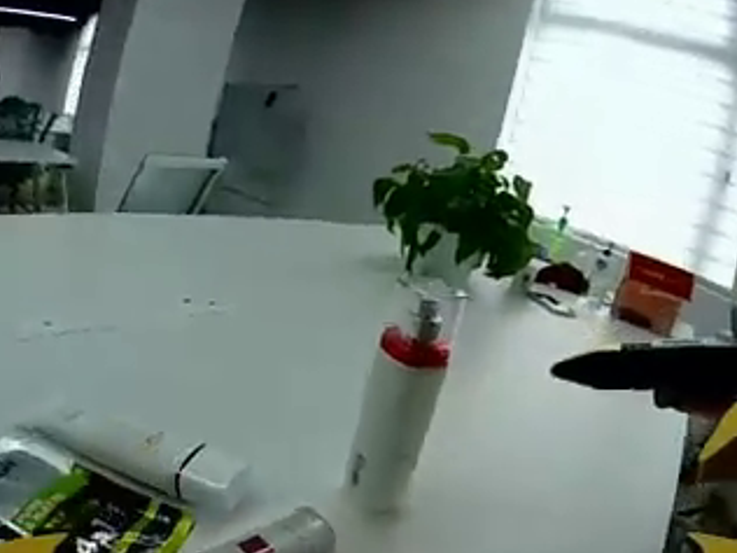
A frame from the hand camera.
- closer to viewer point column 530, row 353 vs point column 61, row 54: point column 530, row 353
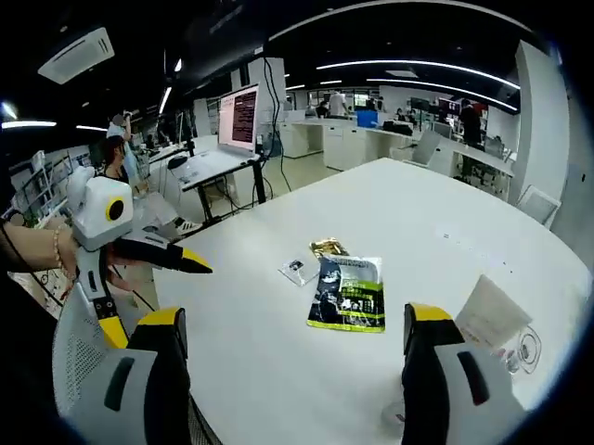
- closer to viewer point column 338, row 64 vs point column 341, row 334: point column 341, row 334
